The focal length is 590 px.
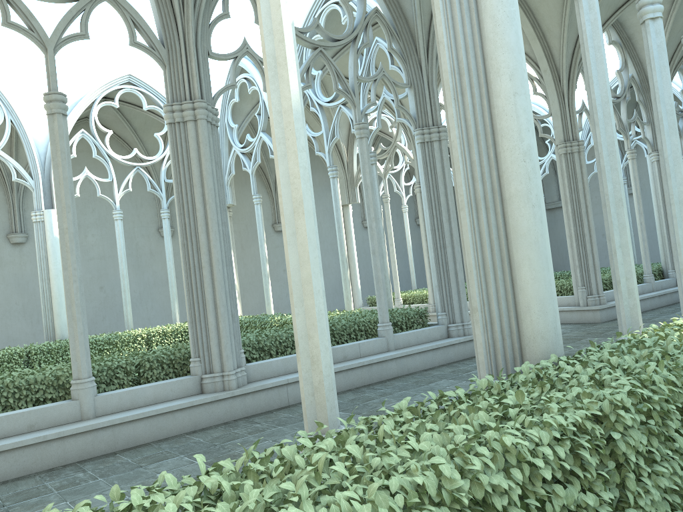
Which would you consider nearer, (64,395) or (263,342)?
(64,395)

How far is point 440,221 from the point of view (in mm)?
10408

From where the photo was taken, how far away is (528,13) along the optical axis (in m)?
12.9

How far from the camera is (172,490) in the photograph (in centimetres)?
217

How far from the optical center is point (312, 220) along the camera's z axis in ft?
9.96

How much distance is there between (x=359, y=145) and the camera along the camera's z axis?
9.57 m

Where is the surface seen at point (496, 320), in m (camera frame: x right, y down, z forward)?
(1.01, 0.42, 3.86)

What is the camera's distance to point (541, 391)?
9.94ft

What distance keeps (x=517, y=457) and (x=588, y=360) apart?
5.43 ft

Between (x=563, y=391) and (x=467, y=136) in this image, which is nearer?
(x=563, y=391)

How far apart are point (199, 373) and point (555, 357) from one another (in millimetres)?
5036

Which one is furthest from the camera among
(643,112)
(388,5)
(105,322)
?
(105,322)

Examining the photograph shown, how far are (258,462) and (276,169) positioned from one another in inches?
57.5

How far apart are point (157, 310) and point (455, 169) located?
1777 cm

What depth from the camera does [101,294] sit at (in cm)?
1901

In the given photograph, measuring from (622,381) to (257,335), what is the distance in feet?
21.1

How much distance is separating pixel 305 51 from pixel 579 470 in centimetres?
1227

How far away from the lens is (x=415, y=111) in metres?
10.5

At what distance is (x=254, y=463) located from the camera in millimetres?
2387

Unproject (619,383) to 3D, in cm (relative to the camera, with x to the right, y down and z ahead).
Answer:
(134, 61, 284)

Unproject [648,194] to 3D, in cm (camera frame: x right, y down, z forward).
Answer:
(1270, -255, 2445)

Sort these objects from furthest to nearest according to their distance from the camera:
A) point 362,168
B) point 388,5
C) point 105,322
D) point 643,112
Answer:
point 105,322 > point 643,112 > point 388,5 > point 362,168

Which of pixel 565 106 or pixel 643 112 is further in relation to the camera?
pixel 643 112
